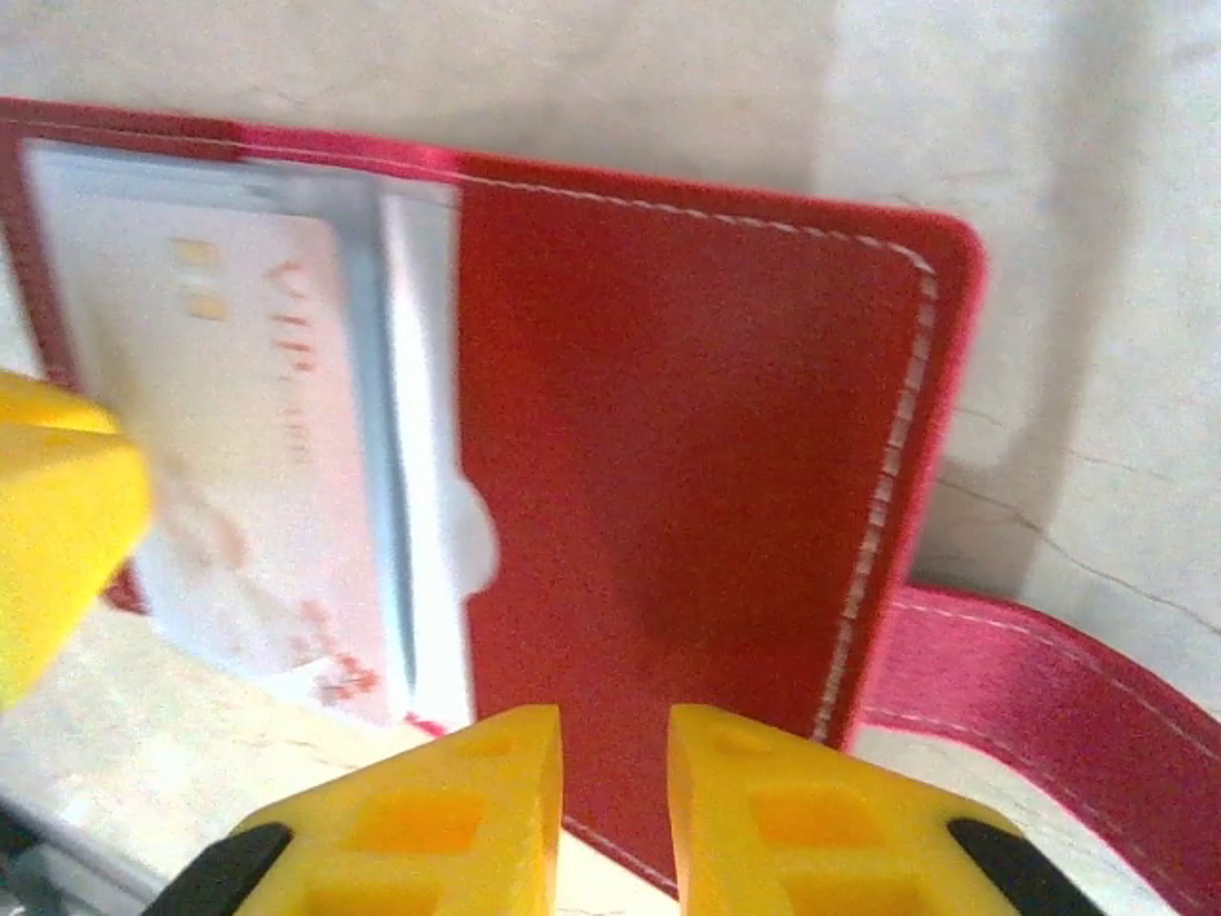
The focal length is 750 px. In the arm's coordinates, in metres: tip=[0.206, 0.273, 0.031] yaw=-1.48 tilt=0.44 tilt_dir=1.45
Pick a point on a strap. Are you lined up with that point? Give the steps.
Strap: at (1069, 678)
Where the gripper would land: (655, 676)
Error right in the picture ≈ 0.049 m
Error up in the picture ≈ 0.012 m
Picture right, in the arm's axes = (cos(yaw), sin(yaw)) = (cos(-1.48), sin(-1.48)) = (0.091, -0.996)
Picture up, in the arm's axes = (-sin(yaw), cos(yaw)) = (0.996, 0.091)
Move = error right × picture right + error up × picture up = 0.049 × (0.091, -0.996) + 0.012 × (0.996, 0.091) = (0.016, -0.048) m
New position = tip + move = (0.206, 0.273) + (0.016, -0.048) = (0.222, 0.225) m
Length of the move = √(0.016² + (-0.048)²) = 0.051 m
Lined up (within 0.02 m)? 0.051 ≥ 0.02, so no
